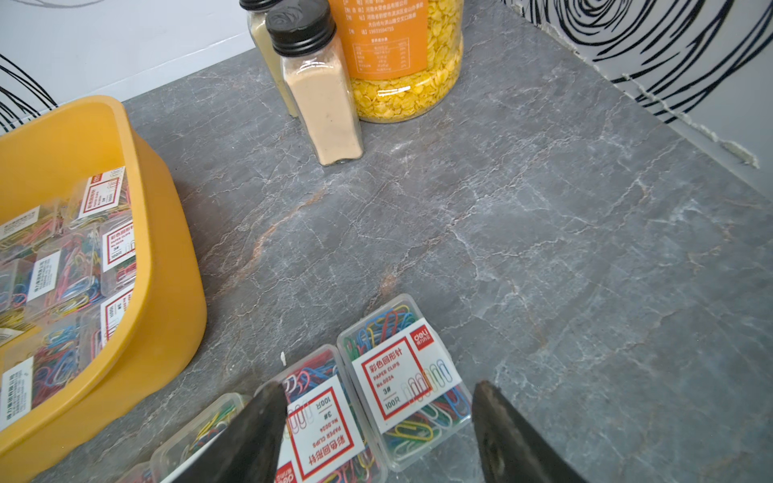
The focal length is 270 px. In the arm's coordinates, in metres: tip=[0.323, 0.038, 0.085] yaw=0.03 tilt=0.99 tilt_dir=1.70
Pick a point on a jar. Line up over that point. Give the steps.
Jar: pixel (390, 98)
Where the gripper would land: (394, 399)
Gap right in the picture ≈ 0.003 m
Gap up in the picture ≈ 0.213 m
Picture right, in the arm's axes = (cos(yaw), sin(yaw)) = (cos(0.03), sin(0.03)) = (1.000, 0.030)
Picture up, in the arm's axes = (-sin(yaw), cos(yaw)) = (-0.030, 1.000)
Move = gap right * picture right + gap up * picture up = 0.003 * (1.000, 0.030) + 0.213 * (-0.030, 1.000) = (-0.003, 0.213) m
Target = tip + move = (0.323, 0.038) + (-0.003, 0.213) = (0.320, 0.251) m
Length of the move = sqrt((-0.003)^2 + 0.213^2) = 0.213 m
Lined up already (within 0.02 m)? 0.213 >= 0.02, so no
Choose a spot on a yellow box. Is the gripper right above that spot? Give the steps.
Yellow box: pixel (81, 141)
Where the gripper would land: (394, 399)
Gap right in the picture ≈ -0.273 m
Gap up in the picture ≈ 0.186 m
Picture right, in the arm's axes = (cos(yaw), sin(yaw)) = (cos(0.03), sin(0.03)) = (1.000, 0.030)
Picture up, in the arm's axes = (-sin(yaw), cos(yaw)) = (-0.030, 1.000)
Move = gap right * picture right + gap up * picture up = -0.273 * (1.000, 0.030) + 0.186 * (-0.030, 1.000) = (-0.279, 0.178) m
Target = tip + move = (0.323, 0.038) + (-0.279, 0.178) = (0.044, 0.216) m
Length of the move = sqrt((-0.279)^2 + 0.178^2) = 0.331 m
Lined up (within 0.02 m)? 0.331 >= 0.02, so no
